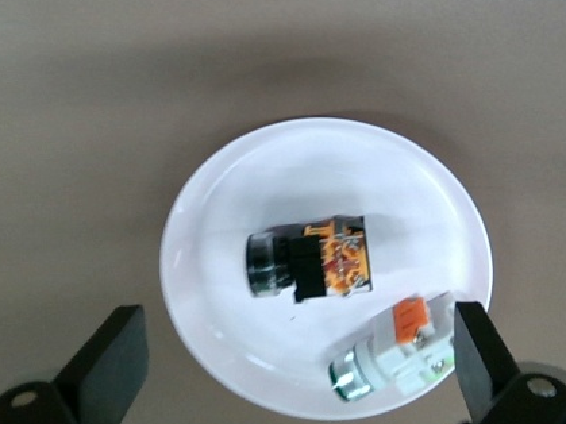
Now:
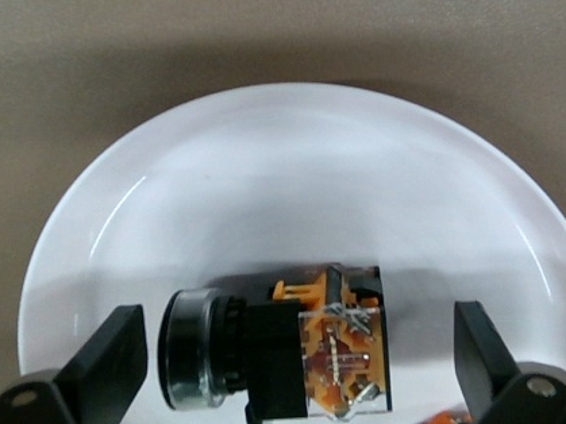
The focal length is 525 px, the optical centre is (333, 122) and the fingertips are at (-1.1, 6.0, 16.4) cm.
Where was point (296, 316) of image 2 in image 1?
[318, 242]
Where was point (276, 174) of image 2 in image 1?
[302, 166]
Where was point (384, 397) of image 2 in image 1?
[368, 284]
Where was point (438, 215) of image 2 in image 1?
[395, 186]
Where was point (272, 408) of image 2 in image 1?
[308, 292]
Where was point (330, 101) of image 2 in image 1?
[332, 125]
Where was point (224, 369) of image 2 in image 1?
[282, 273]
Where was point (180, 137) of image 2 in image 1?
[248, 148]
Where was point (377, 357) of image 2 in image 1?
[363, 261]
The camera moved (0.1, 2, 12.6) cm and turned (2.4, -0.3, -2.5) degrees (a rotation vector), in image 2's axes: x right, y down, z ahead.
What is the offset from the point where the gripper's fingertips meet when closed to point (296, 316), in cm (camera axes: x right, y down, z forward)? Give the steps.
In image 1: (318, 242)
Lens distortion: small
With the camera's turn undone = (318, 242) rotated by (-2.4, 0.3, 2.5) degrees = (315, 265)
Disparity in y = 265 - 316 = -51 px
Pixels from centre = 265 - 122 = 143 px
Depth = (focal length * move down - pixels from centre * move ahead) / disparity = (525 * 2 - 143 * 12.6) / (-51) = (1050 - 1801.8) / (-51) = -751.8 / (-51) = 14.7 cm
Right of the camera = (x - centre x) * depth / focal length = (296 - 333) * 14.7 / 525 = -1.0 cm
Down from the camera = (y - centre y) * depth / focal length = (316 - 122) * 14.7 / 525 = 5.4 cm
From the fingertips = (right, down, depth) - fingertips = (-1.0, 5.4, 14.7) - (-1.1, 6.0, 16.4) = (0.1, -0.6, -1.7) cm
Would closing now pinch that exact spot? yes
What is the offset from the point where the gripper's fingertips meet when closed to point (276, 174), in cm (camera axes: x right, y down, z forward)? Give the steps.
In image 1: (302, 166)
Lens distortion: small
With the camera's turn undone = (302, 166) rotated by (-2.4, 0.3, 2.5) degrees = (302, 187)
Disparity in x = 302 - 276 = 26 px
Pixels from centre = 302 - 333 = -31 px
Depth = (focal length * move right - pixels from centre * move ahead) / disparity = (525 * 0.1 - (-31) * 12.6) / 26 = (52.5 - (-390.6)) / 26 = 443.1 / 26 = 17.0 cm
Right of the camera = (x - centre x) * depth / focal length = (276 - 333) * 17.0 / 525 = -1.8 cm
Down from the camera = (y - centre y) * depth / focal length = (174 - 122) * 17.0 / 525 = 1.7 cm
From the fingertips = (right, down, depth) - fingertips = (-1.8, 1.7, 17.0) - (-1.1, 6.0, 16.4) = (-0.7, -4.3, 0.6) cm
Would closing now pinch that exact spot? no
